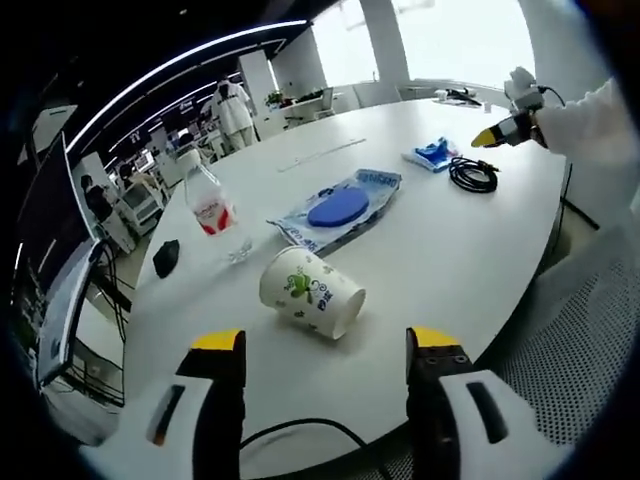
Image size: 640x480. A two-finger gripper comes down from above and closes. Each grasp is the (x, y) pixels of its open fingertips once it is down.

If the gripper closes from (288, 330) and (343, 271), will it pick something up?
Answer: Yes

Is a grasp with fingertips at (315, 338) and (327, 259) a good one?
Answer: Yes

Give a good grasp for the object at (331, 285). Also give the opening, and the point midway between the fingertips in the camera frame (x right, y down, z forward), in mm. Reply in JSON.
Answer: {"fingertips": [[279, 327], [341, 268]], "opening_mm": 85, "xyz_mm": [-13, 55, 193]}

